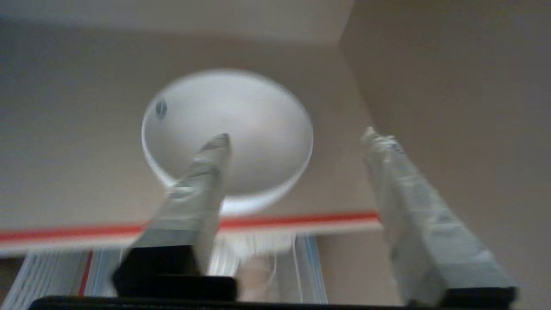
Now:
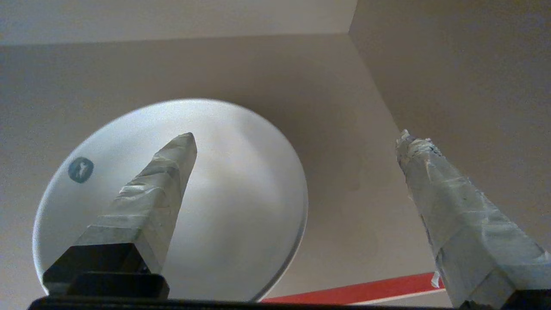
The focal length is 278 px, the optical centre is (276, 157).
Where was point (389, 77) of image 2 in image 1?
[368, 76]
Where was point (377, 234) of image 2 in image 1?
[353, 181]
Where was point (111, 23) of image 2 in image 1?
[152, 13]
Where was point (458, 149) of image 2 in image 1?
[409, 123]
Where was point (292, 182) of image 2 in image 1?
[300, 132]
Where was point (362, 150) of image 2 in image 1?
[345, 127]
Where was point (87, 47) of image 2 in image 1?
[129, 30]
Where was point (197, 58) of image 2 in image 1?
[220, 49]
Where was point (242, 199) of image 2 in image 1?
[262, 147]
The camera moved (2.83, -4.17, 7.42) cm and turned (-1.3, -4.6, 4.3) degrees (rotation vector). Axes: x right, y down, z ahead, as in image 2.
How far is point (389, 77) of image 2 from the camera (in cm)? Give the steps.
Same point in image 1: (368, 76)
Lens distortion: small
With the camera's turn undone = (368, 76) rotated by (1.3, 4.6, -4.3) degrees = (387, 59)
Parallax in y = 59 - 77 = -18 px
Pixels from centre = 59 - 157 = -98 px
Depth = (focal length × move down - pixels from centre × move ahead) / parallax = (278 × (-4.17) - (-98) × 7.42) / (-18) = (-1159.26 - (-727.16)) / (-18) = -432.1 / (-18) = 24.0 cm
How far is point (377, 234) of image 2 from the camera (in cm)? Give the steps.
Same point in image 1: (353, 181)
Lens distortion: small
With the camera's turn undone = (353, 181) rotated by (1.3, 4.6, -4.3) degrees = (379, 168)
Parallax in y = 168 - 234 = -66 px
Pixels from centre = 168 - 157 = 11 px
Depth = (focal length × move down - pixels from centre × move ahead) / parallax = (278 × (-4.17) - 11 × 7.42) / (-66) = (-1159.26 - 81.62) / (-66) = -1240.88 / (-66) = 18.8 cm
